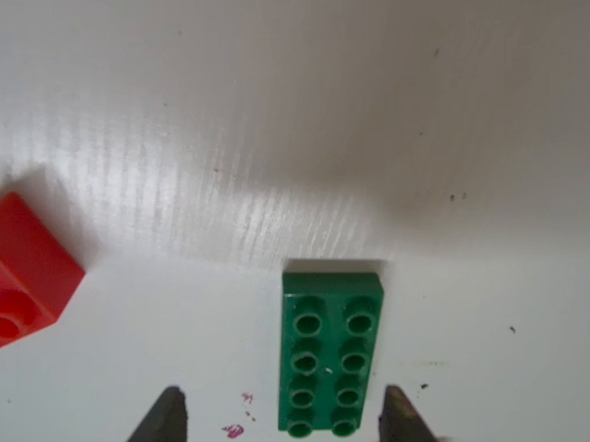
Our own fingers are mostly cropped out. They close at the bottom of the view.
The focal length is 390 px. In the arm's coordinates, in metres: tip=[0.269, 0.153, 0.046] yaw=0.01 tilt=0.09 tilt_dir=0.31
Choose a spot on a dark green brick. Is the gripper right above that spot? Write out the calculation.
Dark green brick: pixel (330, 351)
Where the gripper would land: (270, 296)
Error right in the picture ~ 0.019 m
Error up in the picture ~ -0.013 m
Picture right, in the arm's axes = (cos(yaw), sin(yaw)) = (cos(0.01), sin(0.01)) = (1.000, 0.010)
Picture up, in the arm's axes = (-sin(yaw), cos(yaw)) = (-0.010, 1.000)
Move = error right * picture right + error up * picture up = 0.019 * (1.000, 0.010) + (-0.013) * (-0.010, 1.000) = (0.019, -0.013) m
Target = tip + move = (0.269, 0.153) + (0.019, -0.013) = (0.288, 0.140) m
Distance to move = sqrt(0.019**2 + (-0.013)**2) = 0.023 m
Lined up (within 0.02 m)? 0.023 >= 0.02, so no
